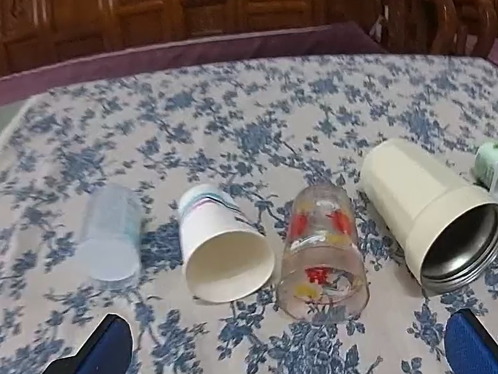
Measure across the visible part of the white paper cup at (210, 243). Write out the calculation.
Actual size ~ 6.1 cm
Endpoints: (181, 247), (264, 238)
Size in the image = sqrt((264 - 181)**2 + (247 - 238)**2) = 83 px
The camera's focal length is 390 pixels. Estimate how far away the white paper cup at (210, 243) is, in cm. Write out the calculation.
Distance from the camera = focal length * actual size / size in the image = 390 * 6.1 / 83 = 28.7 cm
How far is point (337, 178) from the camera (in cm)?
42.7
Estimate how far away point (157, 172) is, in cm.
43.2
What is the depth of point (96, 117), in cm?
54.6
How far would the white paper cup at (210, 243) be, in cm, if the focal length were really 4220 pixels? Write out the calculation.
Distance from the camera = focal length * actual size / size in the image = 4220 * 6.1 / 83 = 310.1 cm
